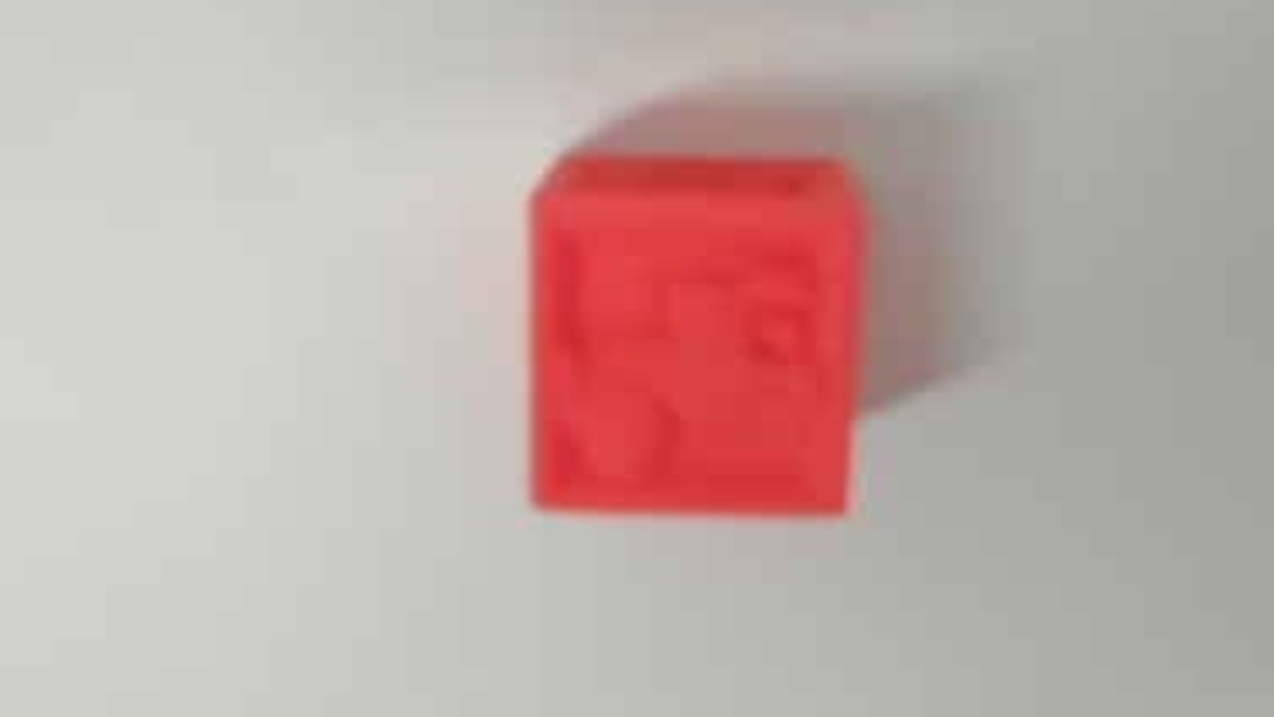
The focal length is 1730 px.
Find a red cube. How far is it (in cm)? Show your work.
Pixel: (698, 285)
Opposite edges: (698, 162), (698, 510)
Span in the image = 510 - 162 = 348 px
True span ~ 6.2 cm
Distance = focal length * true span / span in the image = 1730 * 6.2 / 348 = 30.8 cm
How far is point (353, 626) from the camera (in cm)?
35.1
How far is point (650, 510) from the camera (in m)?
0.291
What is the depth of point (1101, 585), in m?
0.349
